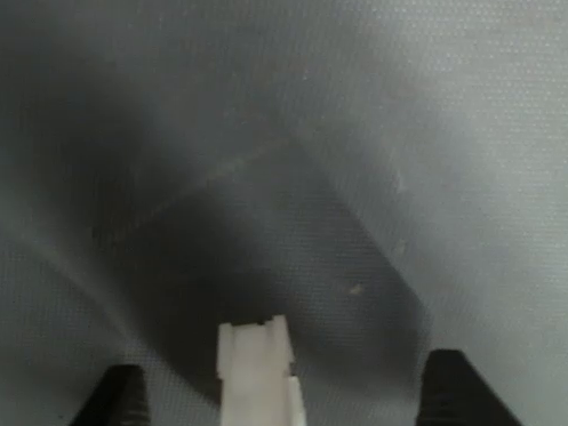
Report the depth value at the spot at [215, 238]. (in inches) 4.5 in.
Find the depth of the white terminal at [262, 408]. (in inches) 4.1 in.
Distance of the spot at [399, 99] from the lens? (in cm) 10.4 cm.
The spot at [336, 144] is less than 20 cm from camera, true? Yes.
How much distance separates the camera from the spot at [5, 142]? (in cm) 10.4 cm.
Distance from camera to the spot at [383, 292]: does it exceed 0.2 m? No.
